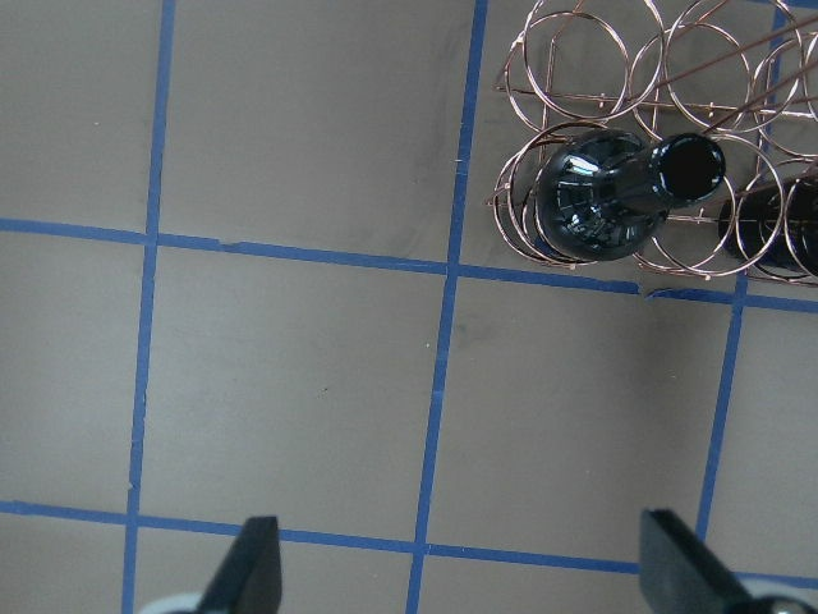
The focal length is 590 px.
up or down in the picture so the gripper points at the basket near (563, 78)
A) down
B) up
B)
Is the gripper more to the left than the basket near (563, 78) is?
A) Yes
B) No
A)
How far forward until the jaws are level with the basket near (563, 78)?
A) 0.617 metres
B) 0.328 metres
B)
